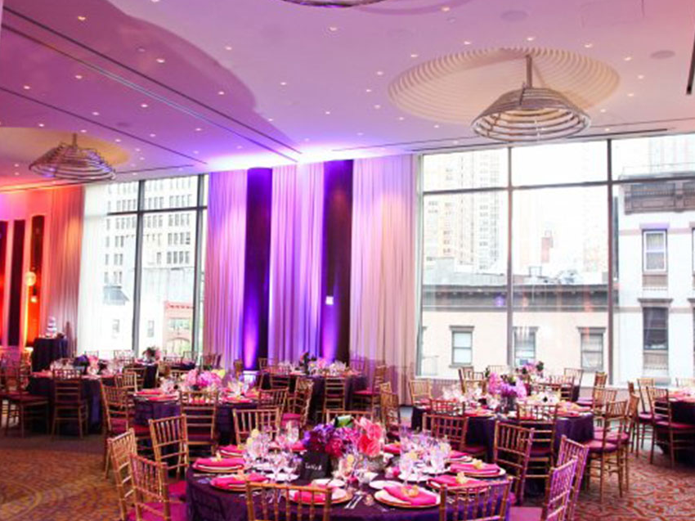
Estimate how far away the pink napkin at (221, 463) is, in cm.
440.2
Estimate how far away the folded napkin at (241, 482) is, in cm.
393.0
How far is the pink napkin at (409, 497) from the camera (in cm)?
377.0
